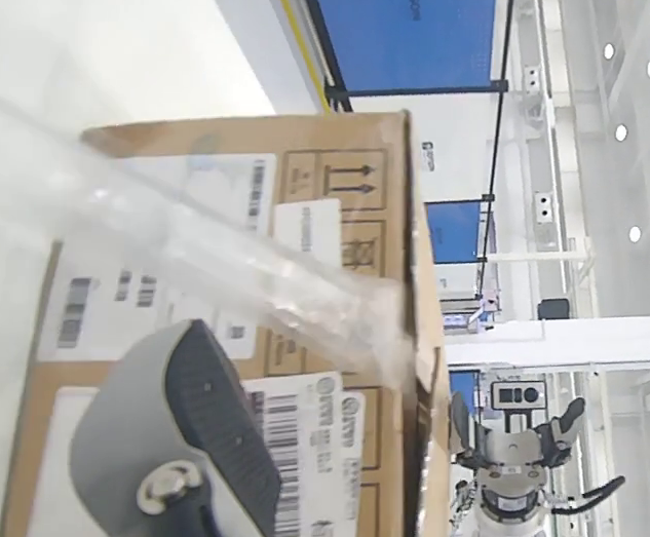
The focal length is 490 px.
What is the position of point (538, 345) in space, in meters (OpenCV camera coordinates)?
(2.537, 0.903, 5.540)

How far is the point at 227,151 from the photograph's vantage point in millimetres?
263

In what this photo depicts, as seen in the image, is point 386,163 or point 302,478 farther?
point 386,163

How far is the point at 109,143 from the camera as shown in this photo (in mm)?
282

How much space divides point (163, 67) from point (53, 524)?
0.892 ft

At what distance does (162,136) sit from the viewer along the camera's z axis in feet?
0.906

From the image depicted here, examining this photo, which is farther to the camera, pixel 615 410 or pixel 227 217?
pixel 615 410

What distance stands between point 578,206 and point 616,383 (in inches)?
100.25

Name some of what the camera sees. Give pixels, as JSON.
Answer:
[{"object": "clear strip", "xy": [206, 222]}]

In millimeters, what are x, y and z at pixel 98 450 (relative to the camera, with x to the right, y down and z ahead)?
(-37, 30, 89)

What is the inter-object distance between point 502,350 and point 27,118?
6073 mm

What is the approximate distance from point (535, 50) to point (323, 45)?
469.0 centimetres

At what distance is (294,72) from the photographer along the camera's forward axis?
285.6 cm

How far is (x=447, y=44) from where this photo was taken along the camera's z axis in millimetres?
2869

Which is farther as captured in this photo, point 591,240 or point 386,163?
point 591,240

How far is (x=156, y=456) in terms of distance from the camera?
0.279ft

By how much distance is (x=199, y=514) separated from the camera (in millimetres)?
76

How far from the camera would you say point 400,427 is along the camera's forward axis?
0.191m
